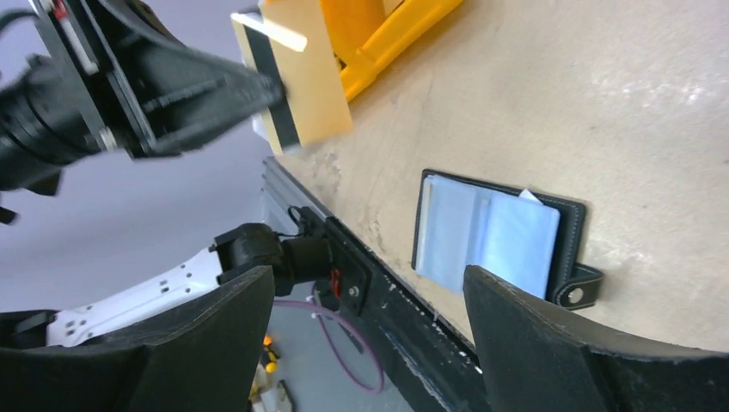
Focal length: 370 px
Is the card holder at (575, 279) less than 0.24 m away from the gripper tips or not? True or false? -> true
